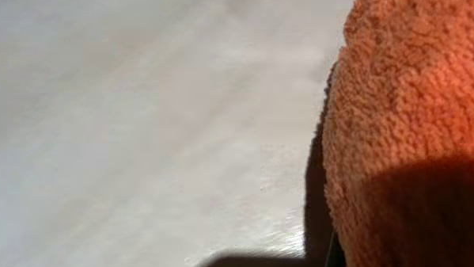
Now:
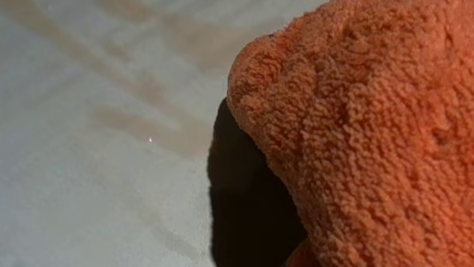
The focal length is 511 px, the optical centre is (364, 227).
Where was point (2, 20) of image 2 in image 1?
out of view
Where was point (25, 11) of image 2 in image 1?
out of view
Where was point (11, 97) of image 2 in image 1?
out of view
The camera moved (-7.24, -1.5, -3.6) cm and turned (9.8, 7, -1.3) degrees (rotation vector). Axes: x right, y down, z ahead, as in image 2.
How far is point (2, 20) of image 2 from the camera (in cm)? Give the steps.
Match in image 1: out of view, so can't triangulate
Estimated depth ≈ 15.5 cm
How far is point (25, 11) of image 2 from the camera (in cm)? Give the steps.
Match in image 1: out of view, so can't triangulate
Estimated depth ≈ 15.7 cm
